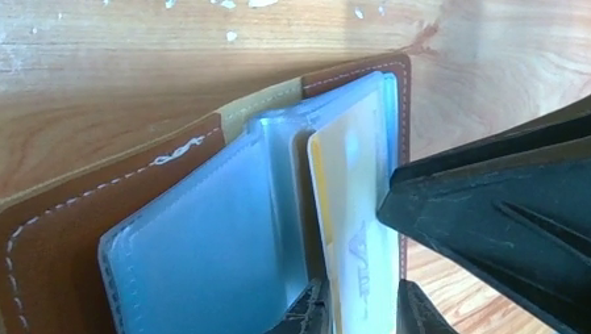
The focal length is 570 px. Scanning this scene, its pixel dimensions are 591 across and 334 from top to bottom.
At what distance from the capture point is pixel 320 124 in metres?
0.151

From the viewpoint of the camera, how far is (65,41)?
12.3 centimetres

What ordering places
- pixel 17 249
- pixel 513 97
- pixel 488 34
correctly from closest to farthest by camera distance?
pixel 17 249
pixel 488 34
pixel 513 97

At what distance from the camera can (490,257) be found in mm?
170

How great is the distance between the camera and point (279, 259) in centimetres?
15.2

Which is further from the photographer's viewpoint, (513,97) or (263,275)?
(513,97)

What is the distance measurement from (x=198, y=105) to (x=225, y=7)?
0.025 m

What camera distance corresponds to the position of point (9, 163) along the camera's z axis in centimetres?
11.9

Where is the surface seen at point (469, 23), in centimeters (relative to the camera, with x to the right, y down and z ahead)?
(6.8, -5.6, 22.2)

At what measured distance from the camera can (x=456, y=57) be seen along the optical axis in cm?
22.0

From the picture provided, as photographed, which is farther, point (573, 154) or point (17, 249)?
point (573, 154)

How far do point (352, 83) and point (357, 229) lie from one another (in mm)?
44

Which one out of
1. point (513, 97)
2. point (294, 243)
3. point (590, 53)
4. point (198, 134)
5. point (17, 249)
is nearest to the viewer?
point (17, 249)

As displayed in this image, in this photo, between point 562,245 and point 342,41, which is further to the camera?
point 342,41

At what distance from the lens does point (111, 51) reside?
12.9 cm

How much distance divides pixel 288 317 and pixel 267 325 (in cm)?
4.1

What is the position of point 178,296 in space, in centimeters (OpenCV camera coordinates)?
(-2.5, 2.8, 12.5)

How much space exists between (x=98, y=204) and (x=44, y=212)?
0.010 m

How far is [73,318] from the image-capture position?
12.4 cm

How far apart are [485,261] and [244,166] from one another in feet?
0.271

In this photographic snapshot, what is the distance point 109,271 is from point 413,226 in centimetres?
9.6

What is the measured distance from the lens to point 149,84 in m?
0.136

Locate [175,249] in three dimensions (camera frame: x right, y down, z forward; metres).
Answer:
(-0.025, 0.018, 0.124)
